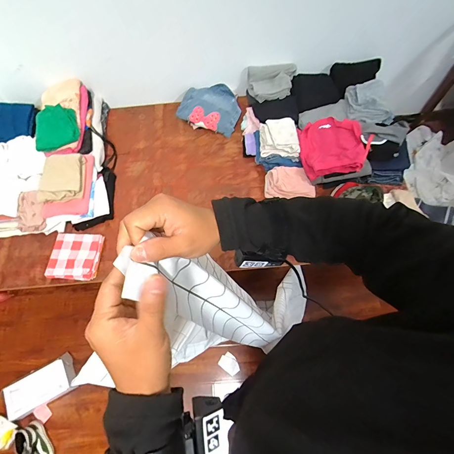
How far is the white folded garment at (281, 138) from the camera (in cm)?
113.5
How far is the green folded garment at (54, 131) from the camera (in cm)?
117.5
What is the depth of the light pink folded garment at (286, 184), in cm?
114.3
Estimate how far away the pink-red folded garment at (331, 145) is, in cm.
108.0
